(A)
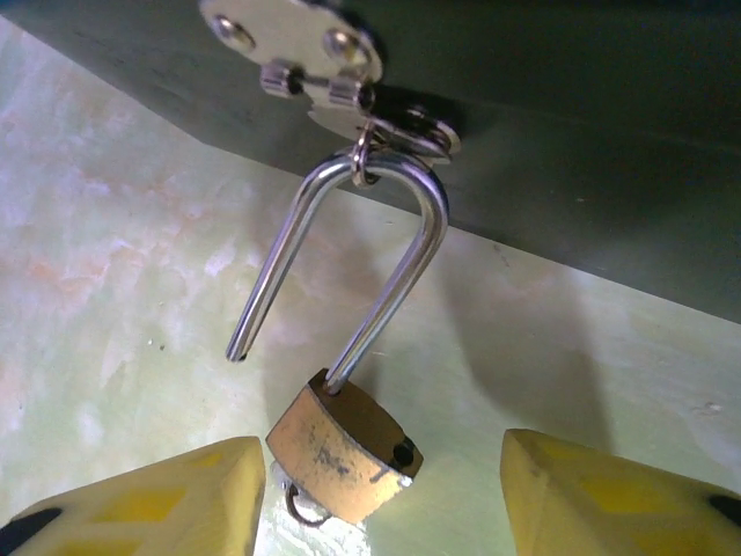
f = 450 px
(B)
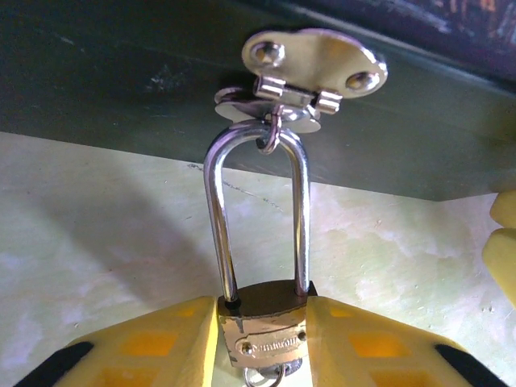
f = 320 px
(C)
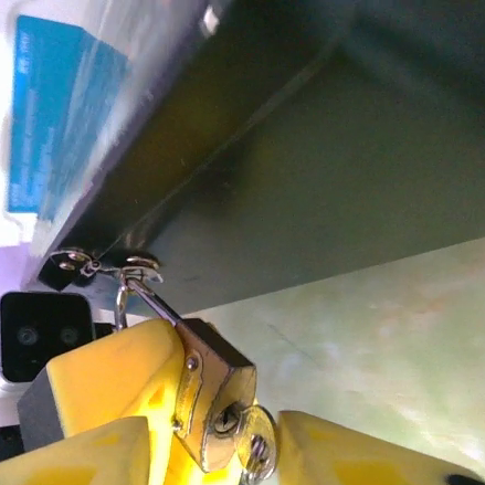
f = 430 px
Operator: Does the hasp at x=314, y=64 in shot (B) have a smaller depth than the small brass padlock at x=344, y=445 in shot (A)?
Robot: Yes
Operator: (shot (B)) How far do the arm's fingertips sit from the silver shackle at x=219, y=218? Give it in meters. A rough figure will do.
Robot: 0.03 meters
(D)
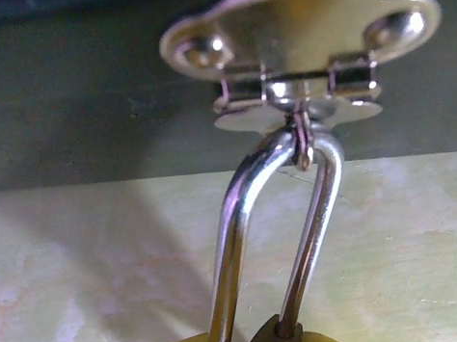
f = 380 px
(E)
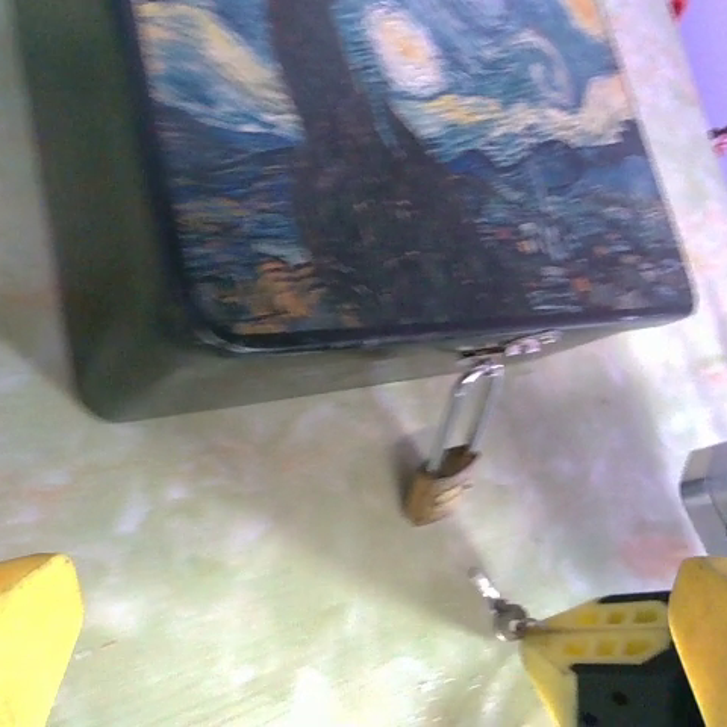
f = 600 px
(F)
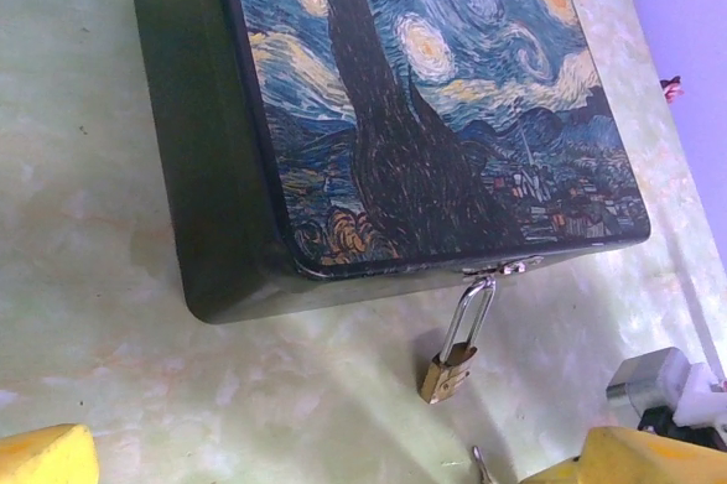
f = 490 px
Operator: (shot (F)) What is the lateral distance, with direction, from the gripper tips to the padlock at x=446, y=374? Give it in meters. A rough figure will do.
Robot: 0.05 meters right
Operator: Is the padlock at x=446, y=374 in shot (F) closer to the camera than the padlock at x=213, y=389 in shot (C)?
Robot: No
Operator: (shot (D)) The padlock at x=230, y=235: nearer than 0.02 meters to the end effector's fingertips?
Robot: No
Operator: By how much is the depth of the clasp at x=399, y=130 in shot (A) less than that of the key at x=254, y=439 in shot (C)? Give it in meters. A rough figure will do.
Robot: 0.04 meters
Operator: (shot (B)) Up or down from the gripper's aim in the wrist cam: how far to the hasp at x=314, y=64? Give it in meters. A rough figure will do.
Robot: 0.07 meters up
